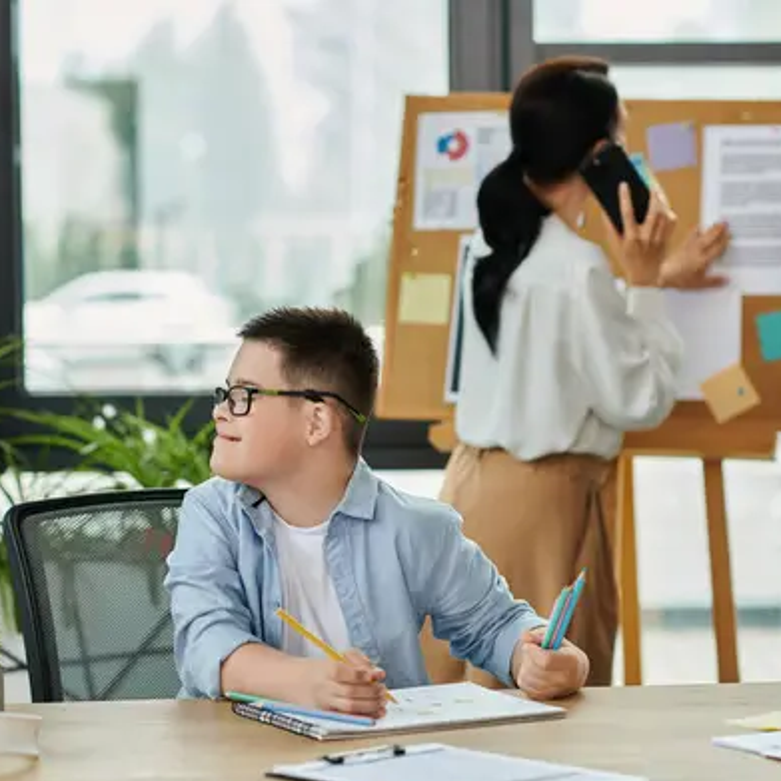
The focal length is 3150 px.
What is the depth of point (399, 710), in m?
3.762
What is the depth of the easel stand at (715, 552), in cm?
542.5
